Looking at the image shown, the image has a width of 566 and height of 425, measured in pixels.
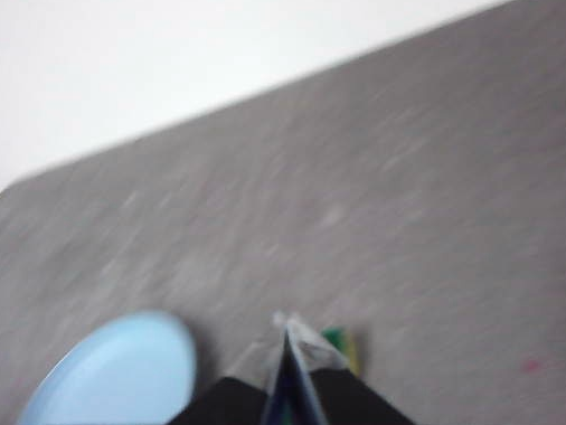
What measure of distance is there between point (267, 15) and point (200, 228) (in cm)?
33.5

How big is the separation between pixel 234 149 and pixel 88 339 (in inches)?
12.83

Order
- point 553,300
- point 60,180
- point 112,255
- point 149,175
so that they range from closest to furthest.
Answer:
1. point 553,300
2. point 112,255
3. point 149,175
4. point 60,180

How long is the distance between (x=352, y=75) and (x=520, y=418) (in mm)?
520

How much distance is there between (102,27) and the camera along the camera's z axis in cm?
79.4

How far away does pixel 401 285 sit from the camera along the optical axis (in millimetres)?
422

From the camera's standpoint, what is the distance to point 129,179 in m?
0.820

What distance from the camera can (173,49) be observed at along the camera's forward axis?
2.632ft

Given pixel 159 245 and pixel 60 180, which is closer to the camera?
pixel 159 245

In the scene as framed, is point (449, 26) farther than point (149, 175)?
No

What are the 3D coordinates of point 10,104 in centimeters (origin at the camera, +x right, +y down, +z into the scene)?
(-49.3, -19.5, 93.1)

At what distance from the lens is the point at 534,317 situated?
13.82 inches

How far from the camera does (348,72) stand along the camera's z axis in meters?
0.732

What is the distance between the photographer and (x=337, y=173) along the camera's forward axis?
22.46 inches

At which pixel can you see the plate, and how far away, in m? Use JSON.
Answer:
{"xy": [119, 375], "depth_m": 0.500}

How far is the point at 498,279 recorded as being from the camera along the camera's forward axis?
38.5 cm

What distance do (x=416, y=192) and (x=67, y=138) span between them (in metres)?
0.734

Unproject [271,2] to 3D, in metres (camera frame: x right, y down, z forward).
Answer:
(-0.016, -0.295, 0.725)

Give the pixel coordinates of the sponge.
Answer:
(342, 348)
